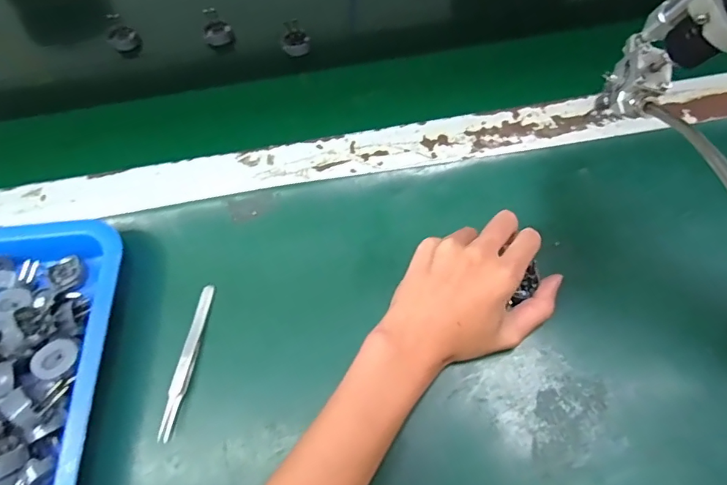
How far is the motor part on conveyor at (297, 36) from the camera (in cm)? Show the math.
Edges: (295, 20), (295, 58)
True span across the line of sight ≈ 4.0 cm
Apparent span = 58 - 20 = 38 px
Focal length ≈ 490 px
Depth = focal length × true span / apparent span = 490 × 4.0 / 38 = 51.6 cm
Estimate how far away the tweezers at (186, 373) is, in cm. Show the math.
Edges: (210, 285), (160, 443)
True span across the line of sight ≈ 12.6 cm
Apparent span = √((210 - 160)² + (443 - 285)²) = 166 px
Depth = focal length × true span / apparent span = 490 × 12.6 / 166 = 37.2 cm
